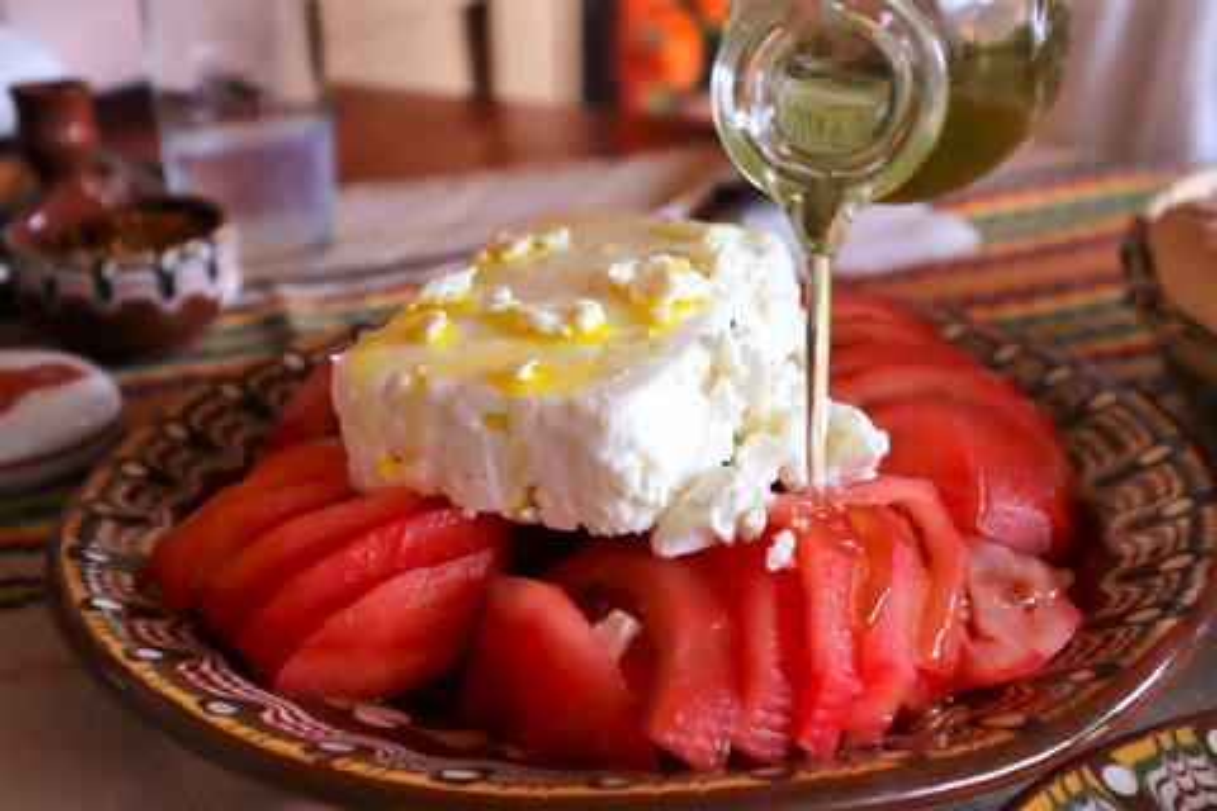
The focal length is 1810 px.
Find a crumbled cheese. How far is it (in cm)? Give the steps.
Position in the image: (599, 386)
Endpoints: (335, 396), (863, 416)
Size in the image = √((863 - 335)² + (416 - 396)²) = 528 px
Physical size ≈ 11.7 cm
Distance from the camera = focal length × physical size / size in the image = 1810 × 11.7 / 528 = 40.1 cm
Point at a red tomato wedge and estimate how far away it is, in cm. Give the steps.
Position in the image: (361, 579)
Endpoints: (237, 647), (495, 515)
Size in the image = √((495 - 237)² + (647 - 515)²) = 290 px
Physical size ≈ 6.4 cm
Distance from the camera = focal length × physical size / size in the image = 1810 × 6.4 / 290 = 39.9 cm
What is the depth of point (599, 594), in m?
0.395
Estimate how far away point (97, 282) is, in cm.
56.2
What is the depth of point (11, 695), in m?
0.429
